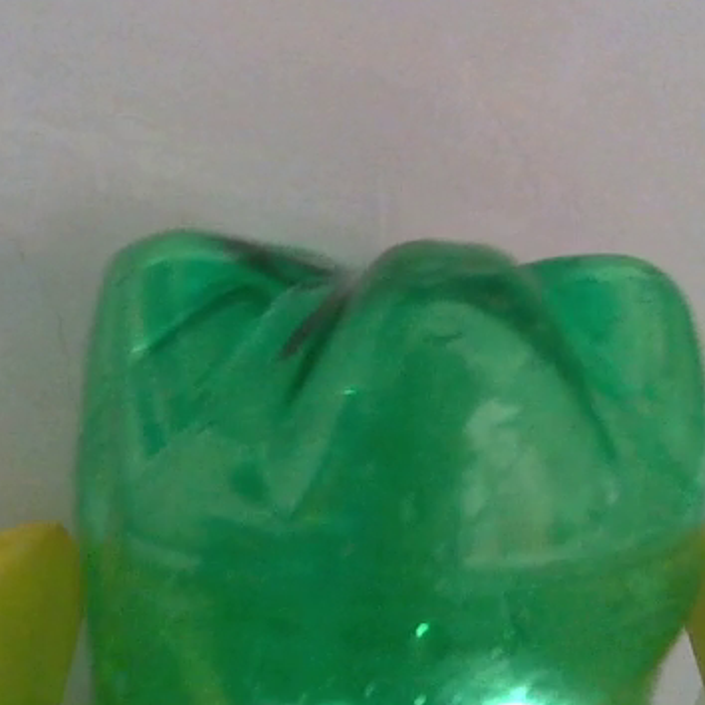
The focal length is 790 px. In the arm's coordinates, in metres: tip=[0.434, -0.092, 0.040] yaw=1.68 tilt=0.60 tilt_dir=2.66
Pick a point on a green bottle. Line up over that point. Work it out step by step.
Green bottle: pixel (397, 431)
Spot straight below the gripper: (380, 563)
Gap right in the picture ~ -0.008 m (measured parallel to the ground, though from here the point appears right of the landing spot)
Gap up in the picture ~ 0.020 m
Picture right, in the arm's axes = (cos(yaw), sin(yaw)) = (cos(1.68), sin(1.68)) = (-0.109, 0.994)
Picture up, in the arm's axes = (-sin(yaw), cos(yaw)) = (-0.994, -0.109)
Move = gap right * picture right + gap up * picture up = -0.008 * (-0.109, 0.994) + 0.020 * (-0.994, -0.109) = (-0.019, -0.010) m
New position = tip + move = (0.434, -0.092) + (-0.019, -0.010) = (0.415, -0.102) m
Distance to move = sqrt((-0.019)**2 + (-0.010)**2) = 0.021 m
Lined up before moving (within 0.02 m)? 0.021 >= 0.02, so no
